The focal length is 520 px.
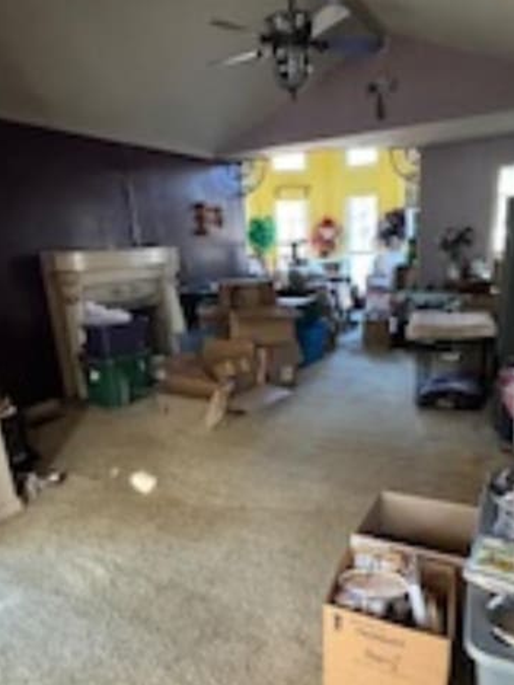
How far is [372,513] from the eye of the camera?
1727mm

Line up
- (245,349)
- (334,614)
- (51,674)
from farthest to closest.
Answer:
(245,349) > (51,674) > (334,614)

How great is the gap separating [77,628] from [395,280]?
6.38m

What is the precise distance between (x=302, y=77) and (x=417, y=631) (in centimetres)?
357

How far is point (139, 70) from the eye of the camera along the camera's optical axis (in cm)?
490

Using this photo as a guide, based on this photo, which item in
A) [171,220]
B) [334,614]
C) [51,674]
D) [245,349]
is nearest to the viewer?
[334,614]

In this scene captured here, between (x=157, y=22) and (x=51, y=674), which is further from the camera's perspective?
(x=157, y=22)

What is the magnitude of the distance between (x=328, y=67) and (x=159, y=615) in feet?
19.8

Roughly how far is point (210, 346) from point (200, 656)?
286cm

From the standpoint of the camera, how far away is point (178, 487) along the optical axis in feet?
9.47

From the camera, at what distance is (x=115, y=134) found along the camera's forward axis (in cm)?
558

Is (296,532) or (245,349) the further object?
(245,349)

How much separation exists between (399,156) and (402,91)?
464 centimetres

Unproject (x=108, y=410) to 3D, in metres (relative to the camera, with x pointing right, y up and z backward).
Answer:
(-1.25, -0.60, -4.40)

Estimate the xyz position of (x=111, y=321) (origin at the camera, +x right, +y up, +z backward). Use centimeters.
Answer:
(-122, 15, -448)

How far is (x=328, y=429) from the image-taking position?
3646mm

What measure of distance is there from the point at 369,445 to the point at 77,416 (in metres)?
2.43

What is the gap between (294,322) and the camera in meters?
4.95

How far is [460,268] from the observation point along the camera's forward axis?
658cm

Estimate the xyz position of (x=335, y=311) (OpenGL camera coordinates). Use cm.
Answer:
(105, 37, -691)

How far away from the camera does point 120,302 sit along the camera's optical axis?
5.31 metres

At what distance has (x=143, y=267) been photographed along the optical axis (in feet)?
18.0

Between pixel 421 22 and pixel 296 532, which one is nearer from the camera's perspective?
pixel 296 532
